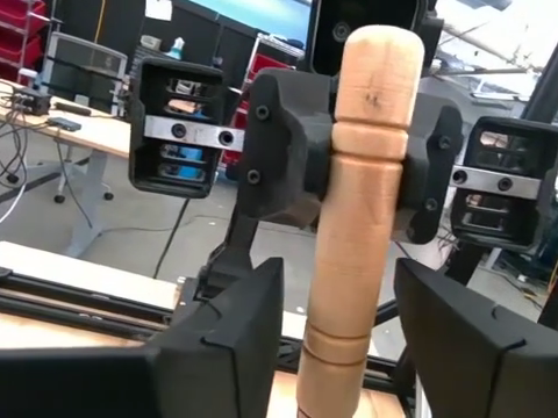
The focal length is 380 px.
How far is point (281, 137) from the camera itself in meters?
0.141

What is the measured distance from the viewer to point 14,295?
0.588 meters

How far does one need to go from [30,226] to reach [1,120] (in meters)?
0.931

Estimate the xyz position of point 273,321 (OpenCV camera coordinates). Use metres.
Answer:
(-0.001, 0.027, 0.089)

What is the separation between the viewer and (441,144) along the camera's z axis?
0.142 meters

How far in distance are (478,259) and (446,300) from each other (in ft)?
1.943

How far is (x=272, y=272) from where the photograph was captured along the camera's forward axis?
94mm

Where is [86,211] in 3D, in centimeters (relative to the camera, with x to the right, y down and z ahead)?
(-128.4, 2.1, 261.8)

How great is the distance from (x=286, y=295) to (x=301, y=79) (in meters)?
2.642

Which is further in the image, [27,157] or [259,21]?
[259,21]

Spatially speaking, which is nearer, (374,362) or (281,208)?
(281,208)

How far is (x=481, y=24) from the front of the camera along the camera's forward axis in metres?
3.985

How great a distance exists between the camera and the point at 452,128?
14.5 cm

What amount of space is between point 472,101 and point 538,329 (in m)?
5.770

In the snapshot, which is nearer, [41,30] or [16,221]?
[16,221]

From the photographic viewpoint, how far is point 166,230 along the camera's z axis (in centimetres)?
302.2

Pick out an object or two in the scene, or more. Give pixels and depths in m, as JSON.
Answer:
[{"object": "handle", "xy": [357, 174], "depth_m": 0.082}]

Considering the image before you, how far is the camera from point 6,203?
2.605 metres
